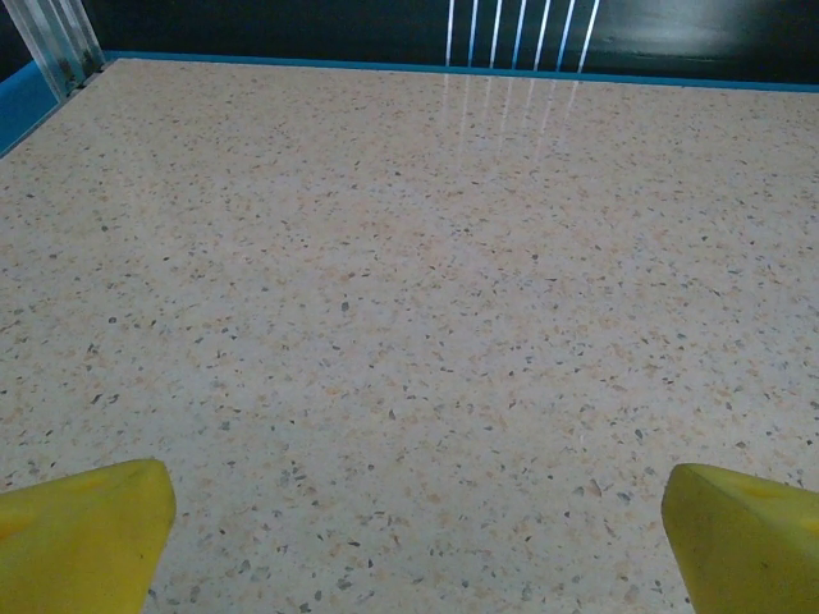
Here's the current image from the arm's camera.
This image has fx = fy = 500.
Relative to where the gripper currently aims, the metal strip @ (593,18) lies 13.6cm right and 9.8cm up.
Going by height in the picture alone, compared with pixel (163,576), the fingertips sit higher.
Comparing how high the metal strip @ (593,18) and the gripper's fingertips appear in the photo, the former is higher.
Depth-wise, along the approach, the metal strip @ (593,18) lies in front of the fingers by 38.3cm.
